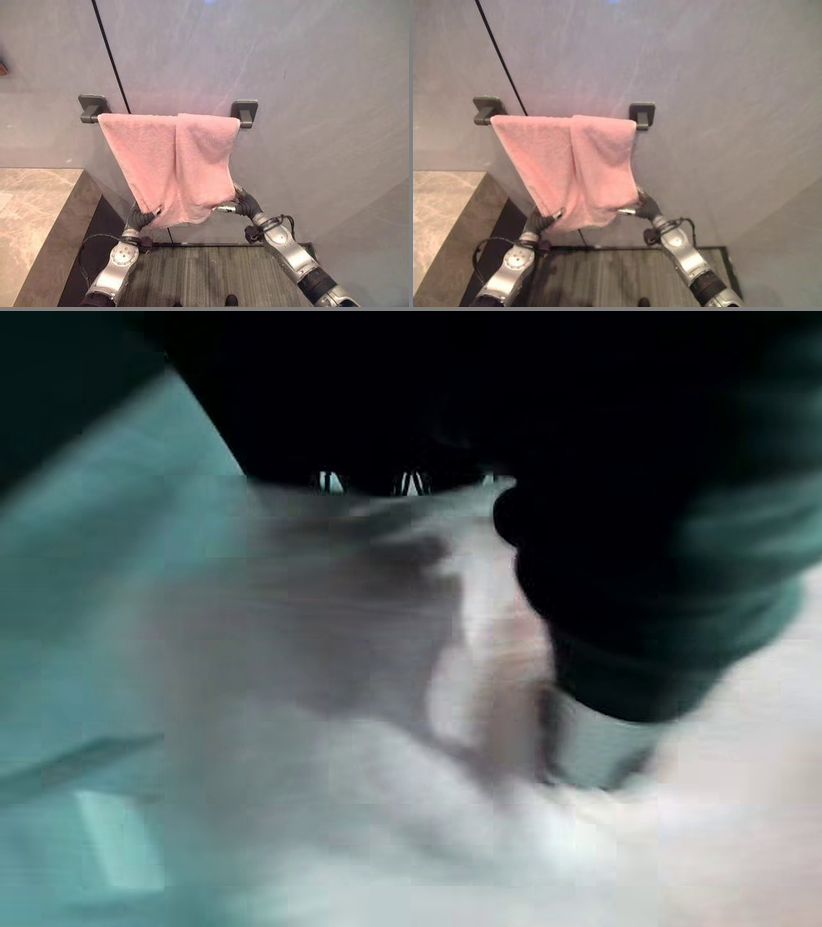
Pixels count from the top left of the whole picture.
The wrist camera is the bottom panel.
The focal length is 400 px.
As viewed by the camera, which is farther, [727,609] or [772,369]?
[727,609]

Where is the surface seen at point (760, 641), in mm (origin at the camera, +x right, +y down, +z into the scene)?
(54, 0, 64)

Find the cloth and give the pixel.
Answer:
(386,736)

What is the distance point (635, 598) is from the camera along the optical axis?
0.06m

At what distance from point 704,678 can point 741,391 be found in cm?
4.6

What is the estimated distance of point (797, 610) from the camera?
0.06 meters

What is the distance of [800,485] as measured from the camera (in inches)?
1.60

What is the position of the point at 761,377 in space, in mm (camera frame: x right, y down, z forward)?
(32, -25, 37)

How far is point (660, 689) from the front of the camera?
2.80 inches

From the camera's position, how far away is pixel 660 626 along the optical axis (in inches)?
2.44

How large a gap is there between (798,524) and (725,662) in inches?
1.14

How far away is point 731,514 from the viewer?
0.155 feet

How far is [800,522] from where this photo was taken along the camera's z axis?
0.04m

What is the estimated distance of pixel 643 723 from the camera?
0.08 metres

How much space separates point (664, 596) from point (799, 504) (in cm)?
1.8
